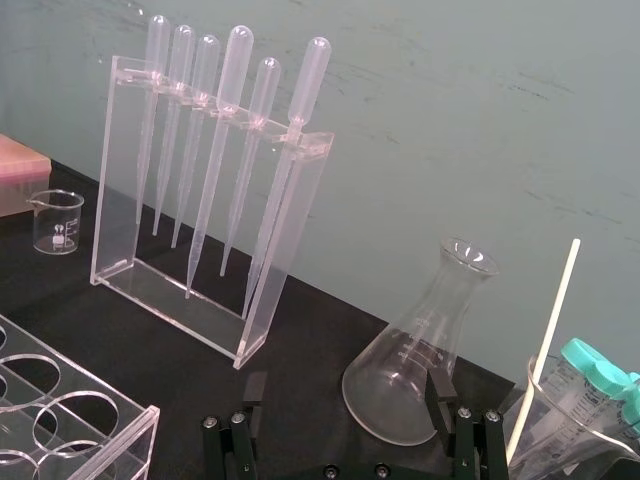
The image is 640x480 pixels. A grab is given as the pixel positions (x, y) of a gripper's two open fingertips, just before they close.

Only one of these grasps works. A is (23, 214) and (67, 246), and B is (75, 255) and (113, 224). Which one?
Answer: A

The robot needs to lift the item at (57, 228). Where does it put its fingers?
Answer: [[14, 225], [94, 228]]

